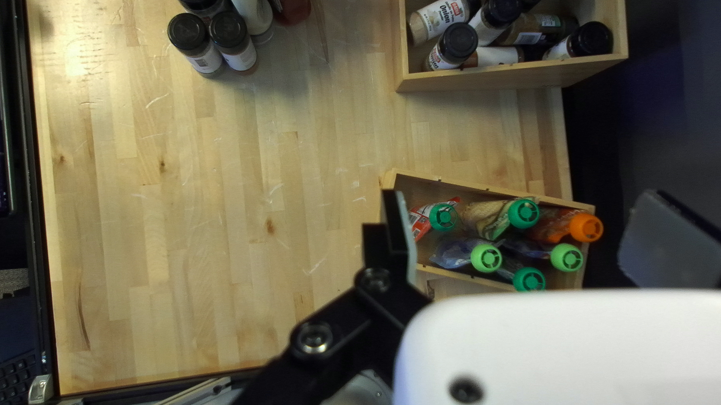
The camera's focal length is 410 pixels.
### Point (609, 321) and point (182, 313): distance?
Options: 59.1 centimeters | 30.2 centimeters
59.1 centimeters

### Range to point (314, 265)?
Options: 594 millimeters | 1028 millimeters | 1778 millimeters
594 millimeters

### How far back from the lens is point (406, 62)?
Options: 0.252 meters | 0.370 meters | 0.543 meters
0.543 meters

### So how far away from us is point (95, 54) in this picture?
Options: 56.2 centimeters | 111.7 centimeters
56.2 centimeters

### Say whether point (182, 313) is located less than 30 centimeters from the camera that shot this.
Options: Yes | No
No

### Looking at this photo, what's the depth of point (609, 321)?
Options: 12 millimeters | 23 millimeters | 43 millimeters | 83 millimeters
83 millimeters

